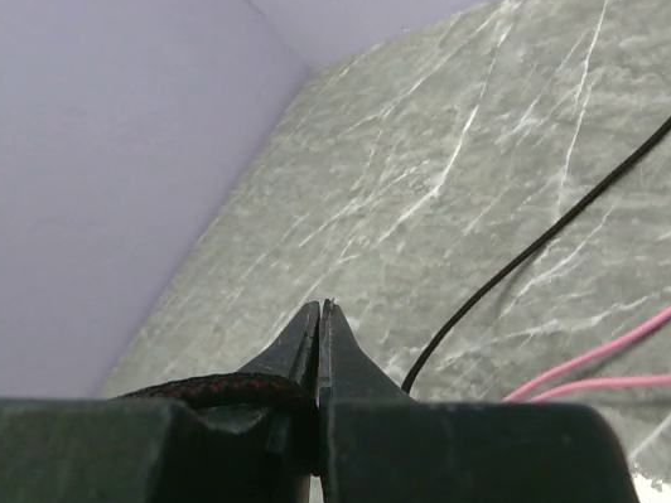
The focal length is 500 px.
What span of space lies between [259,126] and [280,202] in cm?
25.6

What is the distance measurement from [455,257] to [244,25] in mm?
638

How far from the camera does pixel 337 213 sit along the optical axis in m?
0.520

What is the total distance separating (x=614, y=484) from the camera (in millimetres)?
31

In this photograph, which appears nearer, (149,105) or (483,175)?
(483,175)

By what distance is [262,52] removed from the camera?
32.99 inches

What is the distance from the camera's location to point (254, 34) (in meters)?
0.827

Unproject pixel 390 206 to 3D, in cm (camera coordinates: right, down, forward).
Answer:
(5.0, -4.2, 45.8)

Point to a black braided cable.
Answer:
(213, 390)

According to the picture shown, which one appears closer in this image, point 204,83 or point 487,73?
point 487,73

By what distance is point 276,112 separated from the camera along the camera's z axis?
2.822 ft

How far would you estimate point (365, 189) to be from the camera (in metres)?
0.508

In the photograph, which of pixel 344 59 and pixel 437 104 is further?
pixel 344 59

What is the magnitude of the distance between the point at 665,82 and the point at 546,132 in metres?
0.078

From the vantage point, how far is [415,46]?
0.623m

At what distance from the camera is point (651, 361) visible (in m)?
0.228

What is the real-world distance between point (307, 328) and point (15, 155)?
706 millimetres

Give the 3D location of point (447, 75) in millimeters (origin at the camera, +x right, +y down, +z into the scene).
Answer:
(118, -186, 522)
